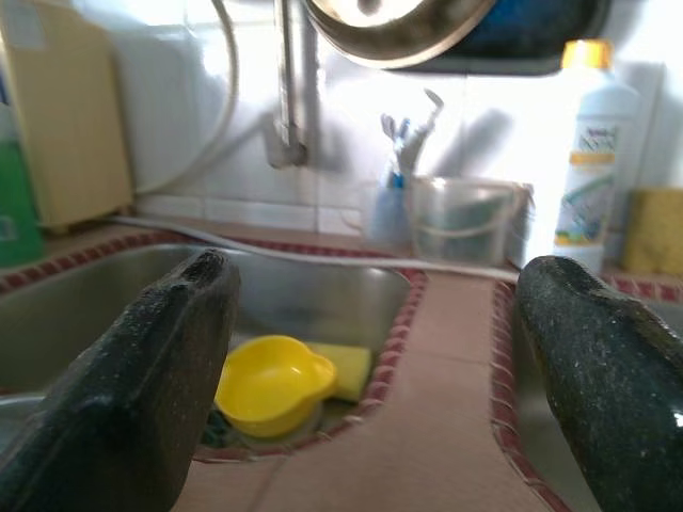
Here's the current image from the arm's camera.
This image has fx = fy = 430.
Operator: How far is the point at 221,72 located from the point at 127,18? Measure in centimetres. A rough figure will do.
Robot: 17 centimetres or so.
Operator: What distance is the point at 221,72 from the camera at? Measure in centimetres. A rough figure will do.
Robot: Maybe 60 centimetres.
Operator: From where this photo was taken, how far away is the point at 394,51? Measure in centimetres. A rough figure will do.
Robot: About 47 centimetres from the camera.
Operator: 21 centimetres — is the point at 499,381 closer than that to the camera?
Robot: No.
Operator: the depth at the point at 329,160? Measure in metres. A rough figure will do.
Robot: About 0.59 metres.
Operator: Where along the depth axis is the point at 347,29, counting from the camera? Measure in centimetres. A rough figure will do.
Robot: Maybe 47 centimetres.
